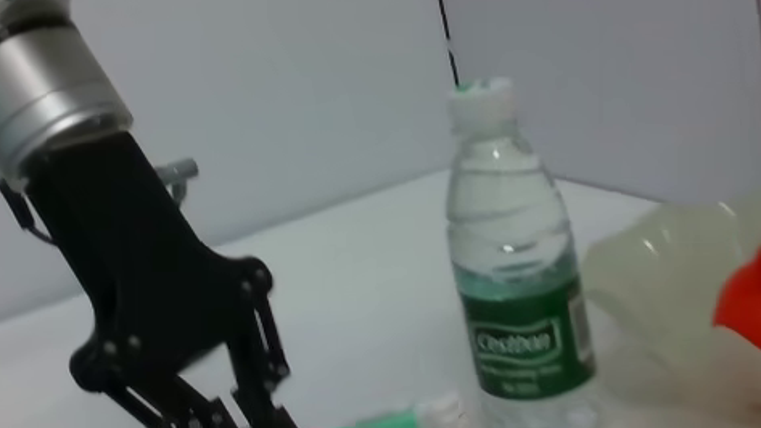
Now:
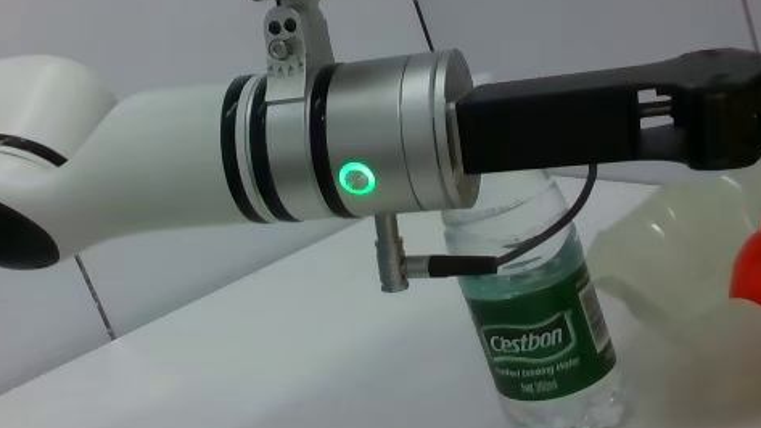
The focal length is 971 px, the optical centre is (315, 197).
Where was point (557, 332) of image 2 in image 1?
[544, 337]
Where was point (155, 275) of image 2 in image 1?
hidden
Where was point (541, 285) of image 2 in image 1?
[534, 291]
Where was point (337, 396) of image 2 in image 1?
[319, 372]
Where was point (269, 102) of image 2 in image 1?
moved
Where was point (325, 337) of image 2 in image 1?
[313, 313]
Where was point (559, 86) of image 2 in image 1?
moved
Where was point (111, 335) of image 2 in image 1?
hidden
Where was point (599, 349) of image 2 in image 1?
[581, 359]
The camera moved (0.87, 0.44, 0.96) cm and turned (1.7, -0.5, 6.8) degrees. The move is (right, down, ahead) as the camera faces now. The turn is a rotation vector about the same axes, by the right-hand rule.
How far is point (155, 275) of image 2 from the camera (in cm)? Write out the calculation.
In image 1: hidden, so can't triangulate
Estimated depth ≈ 91.1 cm
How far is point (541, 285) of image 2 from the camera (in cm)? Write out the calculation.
In image 1: (534, 291)
Lens distortion: small
With the camera's turn undone = (534, 291) rotated by (-1.7, 0.5, -6.8) degrees = (555, 293)
Disparity in x = 555 − 541 = 14 px
Pixels from centre = 555 − 315 = 240 px
Depth = (focal length × move right − pixels from centre × move ahead) / disparity = (971 × 0.87 − 240 × 0.96) / 14 = (844.77 − 230.4) / 14 = 614.37 / 14 = 43.9 cm
